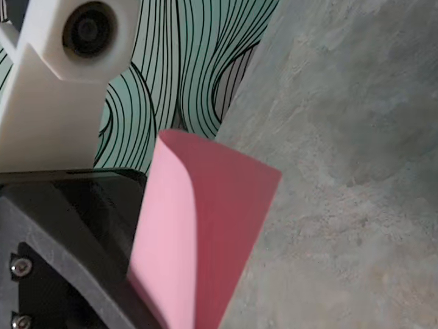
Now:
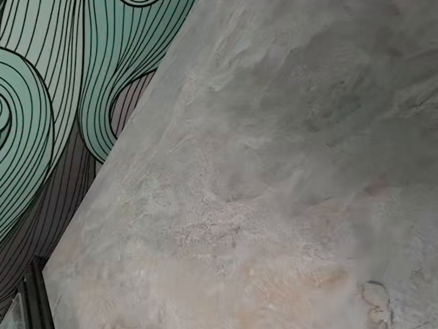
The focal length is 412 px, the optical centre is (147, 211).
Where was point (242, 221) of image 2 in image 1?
[371, 211]
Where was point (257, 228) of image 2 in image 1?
[393, 219]
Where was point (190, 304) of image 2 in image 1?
[306, 315]
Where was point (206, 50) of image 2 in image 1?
[318, 4]
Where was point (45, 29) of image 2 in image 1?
hidden
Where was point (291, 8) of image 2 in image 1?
out of view
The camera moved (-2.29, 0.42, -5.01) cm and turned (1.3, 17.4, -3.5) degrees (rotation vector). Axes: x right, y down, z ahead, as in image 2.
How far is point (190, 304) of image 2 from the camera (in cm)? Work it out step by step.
In image 1: (306, 315)
Lens distortion: small, but non-square pixels can throw off triangulation
Depth by eye ≈ 36.8 cm
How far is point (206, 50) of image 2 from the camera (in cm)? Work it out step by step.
In image 1: (318, 4)
Lens distortion: small, but non-square pixels can throw off triangulation
Depth by eye ≈ 53.0 cm
